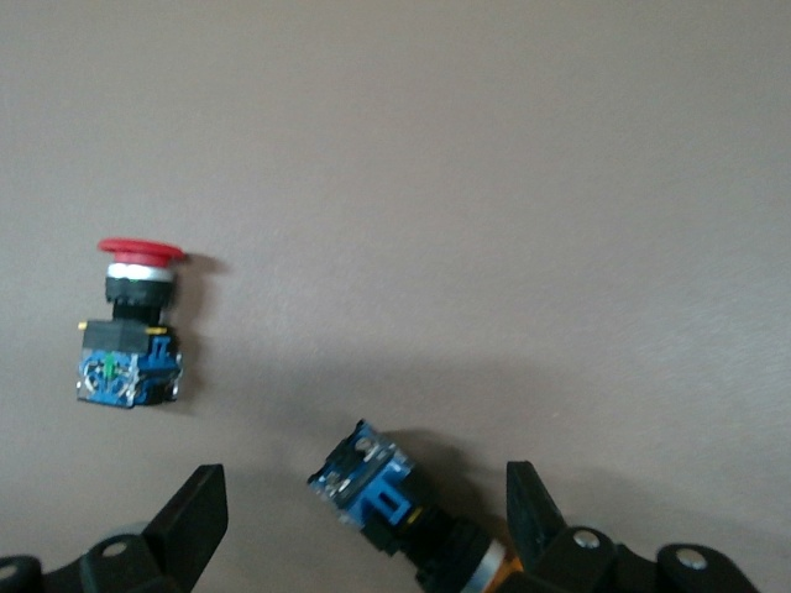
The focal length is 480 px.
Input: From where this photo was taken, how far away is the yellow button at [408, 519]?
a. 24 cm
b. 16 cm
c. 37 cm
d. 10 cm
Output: b
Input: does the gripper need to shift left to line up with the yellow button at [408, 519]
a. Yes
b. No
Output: b
